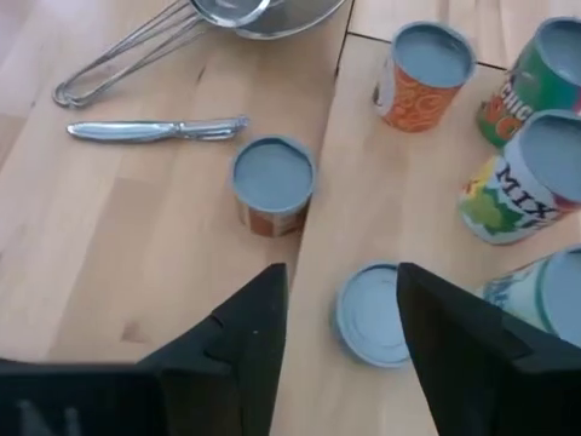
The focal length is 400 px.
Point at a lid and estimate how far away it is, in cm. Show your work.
Position in the image: (366, 303)
Edge pixels: (363, 269), (376, 365)
Apparent size = √((376 - 363)² + (365 - 269)²) = 97 px
Real size ≈ 5.9 cm
Distance from the camera = focal length · real size / apparent size = 400 · 5.9 / 97 = 24.3 cm
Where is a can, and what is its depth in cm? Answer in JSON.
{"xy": [568, 67], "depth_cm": 27.4}
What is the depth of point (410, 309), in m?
0.095
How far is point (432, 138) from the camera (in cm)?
33.7
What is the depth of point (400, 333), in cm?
24.5
